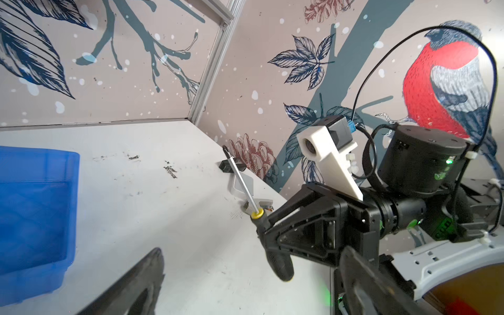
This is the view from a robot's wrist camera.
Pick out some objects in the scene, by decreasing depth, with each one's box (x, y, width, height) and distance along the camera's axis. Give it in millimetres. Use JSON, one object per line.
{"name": "black plastic part", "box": [219, 160, 27, 13], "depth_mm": 591}
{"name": "black plastic part", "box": [313, 115, 40, 35], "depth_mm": 178}

